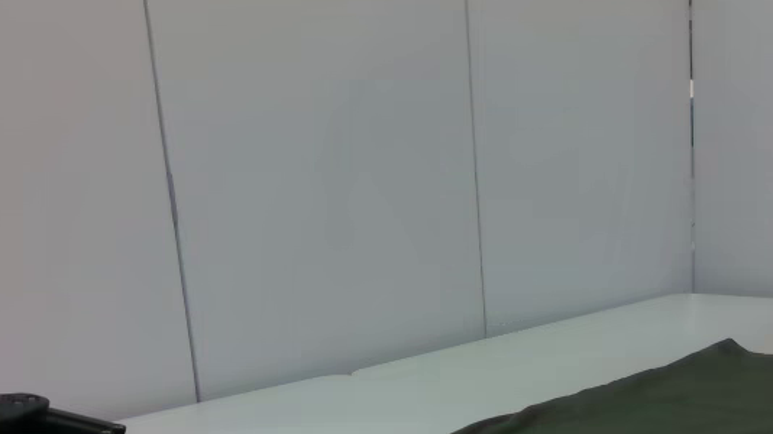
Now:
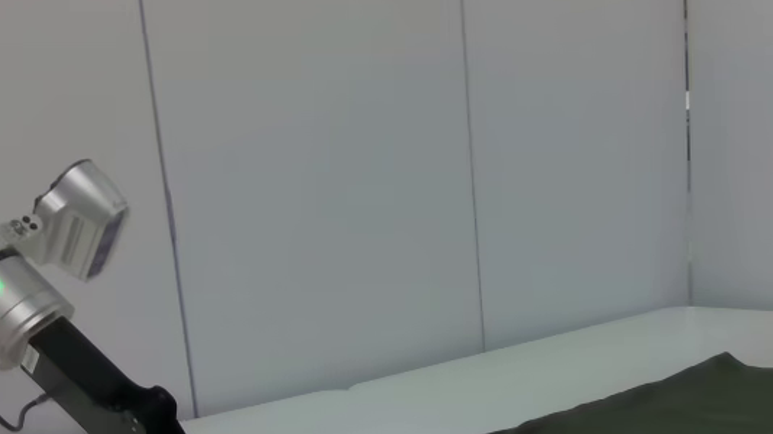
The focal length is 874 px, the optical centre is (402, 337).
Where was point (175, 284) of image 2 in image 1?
[178, 268]
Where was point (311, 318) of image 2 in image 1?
[314, 304]
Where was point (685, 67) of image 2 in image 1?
[689, 53]
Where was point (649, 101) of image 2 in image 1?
[653, 87]
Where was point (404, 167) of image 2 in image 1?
[407, 152]
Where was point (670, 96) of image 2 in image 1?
[675, 82]
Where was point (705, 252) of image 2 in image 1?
[708, 239]
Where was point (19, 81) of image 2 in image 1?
[21, 63]
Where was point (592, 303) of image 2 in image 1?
[595, 289]
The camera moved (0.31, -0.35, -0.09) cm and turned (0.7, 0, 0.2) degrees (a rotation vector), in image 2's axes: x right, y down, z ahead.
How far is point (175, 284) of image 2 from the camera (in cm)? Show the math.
In image 1: (178, 268)
Lens distortion: small
Corrected for the turn = (178, 268) rotated by (-0.7, 0, -0.2) degrees = (178, 280)
Parallax in y = 280 - 284 = -4 px, too small to triangulate
Depth by eye: about 87.8 cm
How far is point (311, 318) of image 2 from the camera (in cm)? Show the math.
In image 1: (314, 304)
Lens distortion: small
Corrected for the turn = (314, 304) rotated by (-0.7, 0, -0.2) degrees = (314, 315)
Parallax in x = 314 - 311 = 3 px, too small to triangulate
Depth by eye: about 96.4 cm
